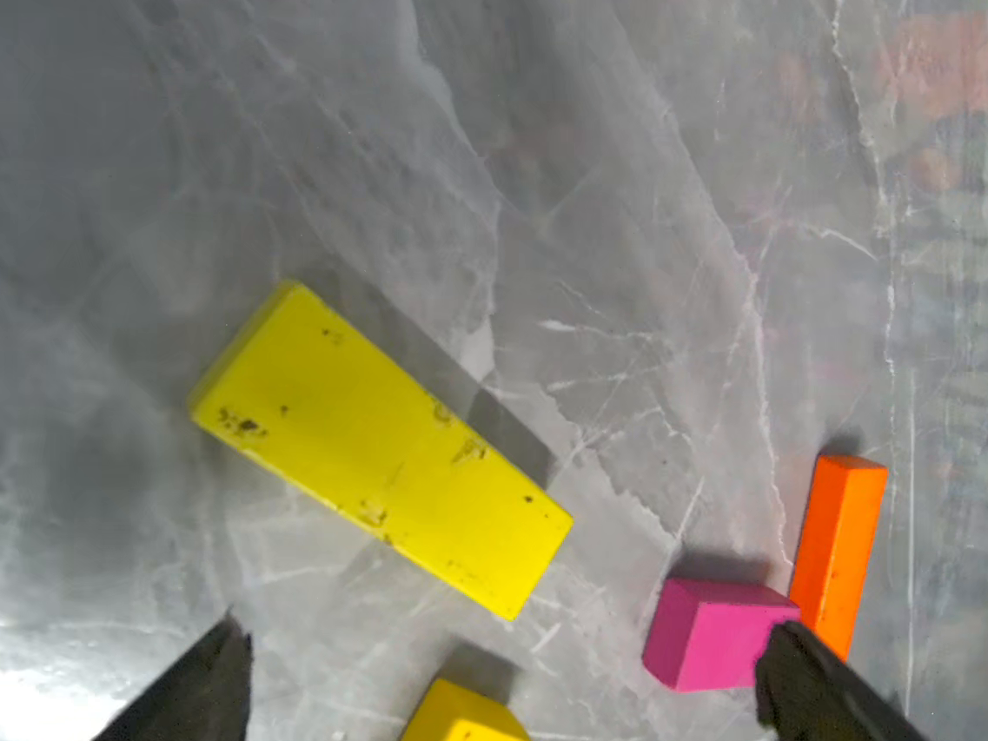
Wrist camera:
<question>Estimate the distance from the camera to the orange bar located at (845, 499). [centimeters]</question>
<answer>22.3 cm</answer>
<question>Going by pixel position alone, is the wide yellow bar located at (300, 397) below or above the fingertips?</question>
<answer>above</answer>
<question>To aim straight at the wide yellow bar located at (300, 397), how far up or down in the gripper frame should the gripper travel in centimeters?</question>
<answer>up 2.6 cm</answer>
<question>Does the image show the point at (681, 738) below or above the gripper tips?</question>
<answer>below</answer>
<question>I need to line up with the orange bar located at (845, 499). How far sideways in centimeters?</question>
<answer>right 12.5 cm</answer>
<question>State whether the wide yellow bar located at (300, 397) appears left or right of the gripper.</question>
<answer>left</answer>
